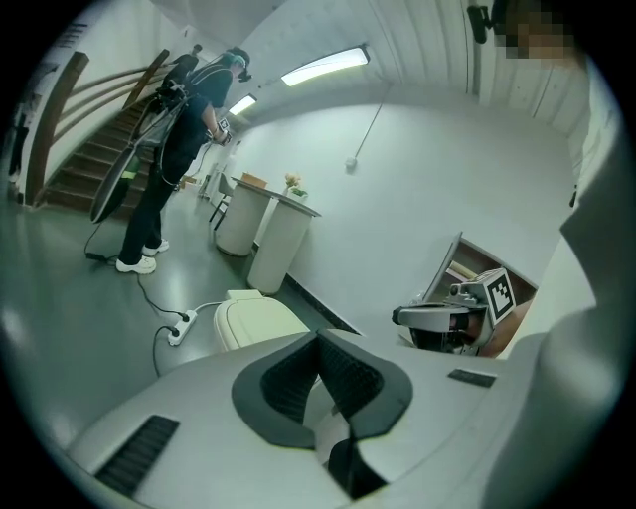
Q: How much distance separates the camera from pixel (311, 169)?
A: 1.61 m
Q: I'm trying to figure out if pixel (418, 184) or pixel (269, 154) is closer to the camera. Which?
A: Pixel (418, 184)
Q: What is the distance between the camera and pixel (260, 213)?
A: 1.54 m
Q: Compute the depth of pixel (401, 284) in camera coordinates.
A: 0.97 m
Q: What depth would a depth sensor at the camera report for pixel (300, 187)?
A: 1.66 m
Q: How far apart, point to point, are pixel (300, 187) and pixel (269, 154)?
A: 1.25 m
